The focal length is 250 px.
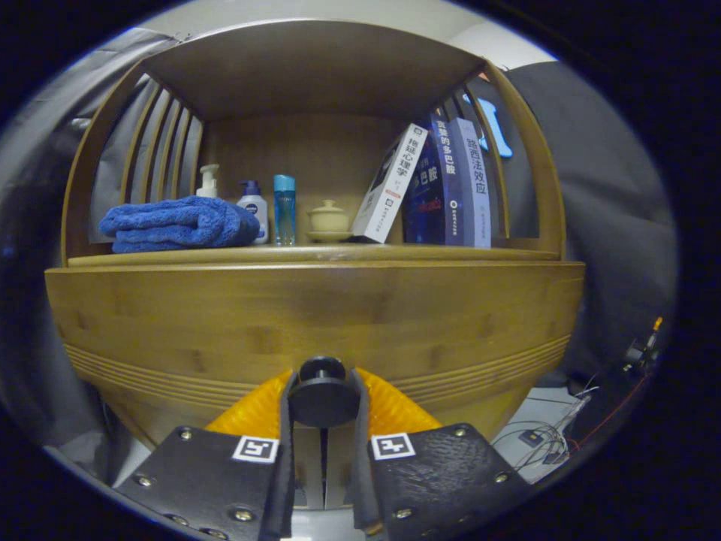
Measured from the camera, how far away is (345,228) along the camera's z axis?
432 millimetres

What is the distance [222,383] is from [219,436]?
4.61 inches

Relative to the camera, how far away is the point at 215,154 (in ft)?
1.466

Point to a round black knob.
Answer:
(324, 394)

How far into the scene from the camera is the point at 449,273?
184 millimetres

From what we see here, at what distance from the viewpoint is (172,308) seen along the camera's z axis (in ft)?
0.479

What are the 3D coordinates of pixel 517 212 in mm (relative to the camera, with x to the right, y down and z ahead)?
(535, -224, 679)

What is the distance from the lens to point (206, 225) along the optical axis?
198 mm

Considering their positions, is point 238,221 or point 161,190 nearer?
point 238,221

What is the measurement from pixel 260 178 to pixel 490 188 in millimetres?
458

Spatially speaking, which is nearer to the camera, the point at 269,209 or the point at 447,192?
the point at 447,192

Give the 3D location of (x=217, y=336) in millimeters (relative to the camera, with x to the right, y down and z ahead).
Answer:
(-105, 57, 154)

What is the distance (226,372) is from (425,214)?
40.2 centimetres

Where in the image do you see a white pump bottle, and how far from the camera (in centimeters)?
[207, 181], 39.0 centimeters

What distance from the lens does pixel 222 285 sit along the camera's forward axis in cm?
15.4

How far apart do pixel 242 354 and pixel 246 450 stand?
115mm

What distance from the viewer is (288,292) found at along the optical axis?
163 mm

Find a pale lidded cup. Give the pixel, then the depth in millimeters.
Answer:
(328, 219), 415 millimeters

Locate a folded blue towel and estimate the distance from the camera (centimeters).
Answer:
[176,224], 19.1 centimeters

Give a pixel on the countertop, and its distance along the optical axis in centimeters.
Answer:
(319, 255), 16.9 centimeters

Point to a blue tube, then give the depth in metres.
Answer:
[283, 210], 0.421 metres

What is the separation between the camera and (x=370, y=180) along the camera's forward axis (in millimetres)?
528

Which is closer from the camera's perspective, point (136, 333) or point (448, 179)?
point (136, 333)
